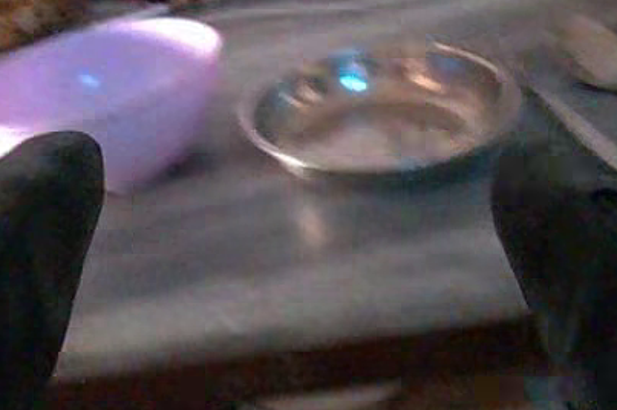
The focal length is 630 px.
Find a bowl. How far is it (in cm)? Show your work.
Position in the image: (401, 109)
Opposite edges: (239, 115), (519, 107)
Apparent span = sqrt((519 - 239)^2 + (115 - 107)^2) = 280 px
Physical span: about 14.8 cm
Distance from the camera = focal length * physical span / apparent span = 630 * 14.8 / 280 = 33.3 cm
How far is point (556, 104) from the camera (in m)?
0.338
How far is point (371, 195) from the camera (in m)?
0.296
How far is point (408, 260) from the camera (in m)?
0.260
